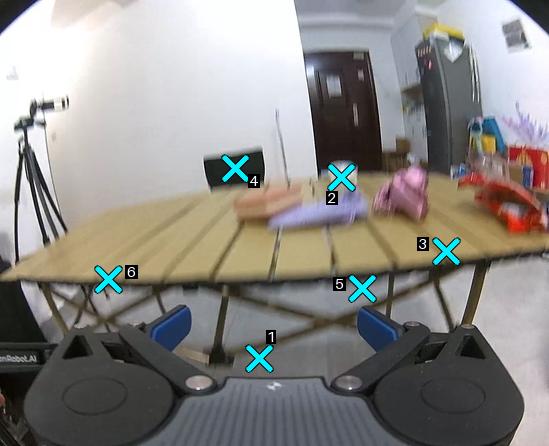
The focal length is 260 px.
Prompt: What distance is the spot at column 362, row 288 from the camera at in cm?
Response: It's roughly 103.3 centimetres from the lens.

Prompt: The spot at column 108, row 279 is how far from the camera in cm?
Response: It's about 26.9 centimetres away.

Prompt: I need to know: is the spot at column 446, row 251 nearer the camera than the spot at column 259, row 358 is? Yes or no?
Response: yes

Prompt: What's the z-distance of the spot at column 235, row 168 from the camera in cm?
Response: The camera is 140.9 centimetres from the spot at column 235, row 168.

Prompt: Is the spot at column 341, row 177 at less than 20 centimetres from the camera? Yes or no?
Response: no

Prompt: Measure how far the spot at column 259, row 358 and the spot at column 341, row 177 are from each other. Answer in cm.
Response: Approximately 59.0 centimetres.

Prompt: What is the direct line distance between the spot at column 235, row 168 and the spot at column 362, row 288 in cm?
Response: Roughly 94.7 centimetres.

